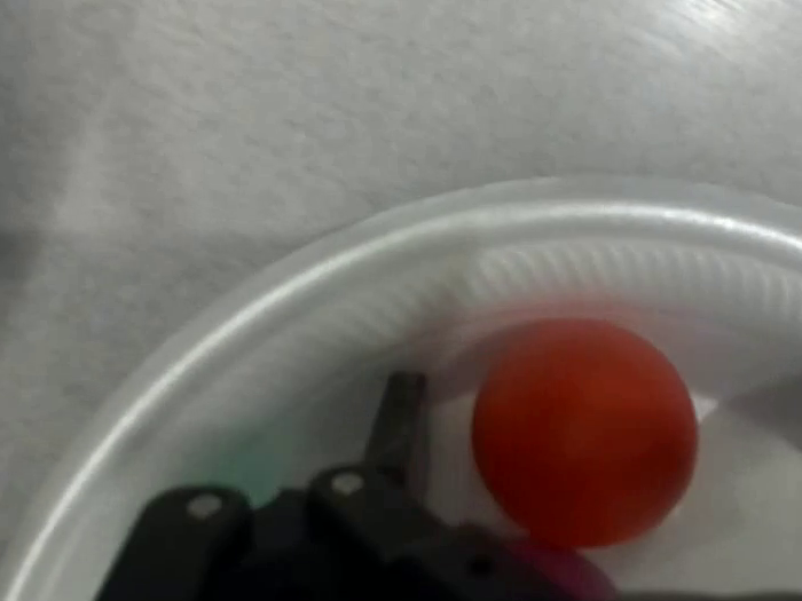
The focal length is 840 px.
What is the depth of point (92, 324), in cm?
16.1
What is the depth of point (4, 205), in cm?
15.5
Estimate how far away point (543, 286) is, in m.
0.150
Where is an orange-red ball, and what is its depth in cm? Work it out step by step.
Location: (584, 433)
Endpoints: (484, 371), (669, 512)
Size in pixels = √((669 − 484)² + (512 − 371)²) = 233 px
Physical size ≈ 4.3 cm
Depth = focal length × physical size / size in pixels = 840 × 4.3 / 233 = 15.5 cm
